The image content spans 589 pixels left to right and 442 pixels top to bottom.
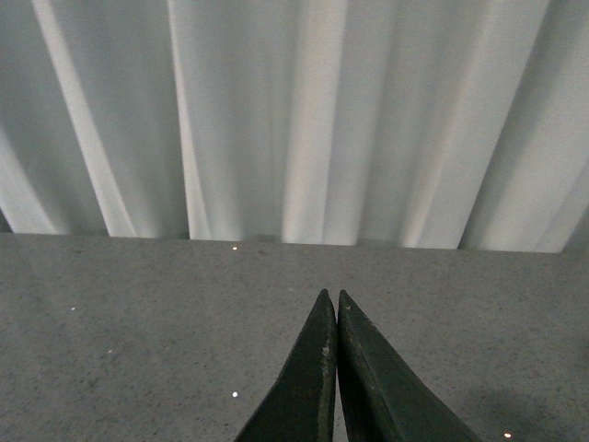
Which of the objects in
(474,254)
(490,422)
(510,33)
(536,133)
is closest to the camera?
(490,422)

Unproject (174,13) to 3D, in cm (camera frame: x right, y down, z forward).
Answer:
(-12.6, -22.4, 38.2)

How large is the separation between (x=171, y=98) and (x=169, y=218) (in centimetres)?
20.2

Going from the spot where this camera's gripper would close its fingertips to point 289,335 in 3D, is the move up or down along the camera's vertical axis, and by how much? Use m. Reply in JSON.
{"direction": "down", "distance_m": 0.113}

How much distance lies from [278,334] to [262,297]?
0.222 ft

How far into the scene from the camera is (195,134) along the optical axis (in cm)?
47.5

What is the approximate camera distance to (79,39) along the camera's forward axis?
0.407 m

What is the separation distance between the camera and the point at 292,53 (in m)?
0.450

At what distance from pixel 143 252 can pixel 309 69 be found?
14.64 inches

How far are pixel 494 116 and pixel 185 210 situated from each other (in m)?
0.464

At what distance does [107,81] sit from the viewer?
448 millimetres

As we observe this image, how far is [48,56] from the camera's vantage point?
1.486 ft

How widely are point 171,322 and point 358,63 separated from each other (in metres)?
0.388

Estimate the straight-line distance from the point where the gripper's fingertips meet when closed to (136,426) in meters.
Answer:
0.344

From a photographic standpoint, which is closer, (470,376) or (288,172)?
(470,376)

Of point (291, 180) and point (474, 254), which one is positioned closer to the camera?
point (291, 180)

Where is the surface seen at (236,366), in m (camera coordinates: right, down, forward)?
(-0.065, 0.157, 0.413)

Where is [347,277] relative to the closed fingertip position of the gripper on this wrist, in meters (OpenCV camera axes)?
(0.070, 0.054, 0.440)

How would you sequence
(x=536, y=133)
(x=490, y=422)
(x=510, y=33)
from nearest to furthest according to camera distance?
(x=490, y=422) → (x=510, y=33) → (x=536, y=133)

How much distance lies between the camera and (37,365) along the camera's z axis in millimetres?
404

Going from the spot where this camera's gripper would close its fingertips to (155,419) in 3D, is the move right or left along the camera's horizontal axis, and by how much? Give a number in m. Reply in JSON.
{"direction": "left", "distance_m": 0.146}

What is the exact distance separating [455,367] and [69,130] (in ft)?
1.947

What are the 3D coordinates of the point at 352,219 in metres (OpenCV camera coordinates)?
(0.092, -0.011, 0.575)

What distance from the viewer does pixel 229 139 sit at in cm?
50.2

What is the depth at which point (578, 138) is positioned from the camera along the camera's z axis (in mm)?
471

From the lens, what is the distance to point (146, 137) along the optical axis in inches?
20.51

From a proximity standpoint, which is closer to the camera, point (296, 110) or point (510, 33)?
point (510, 33)
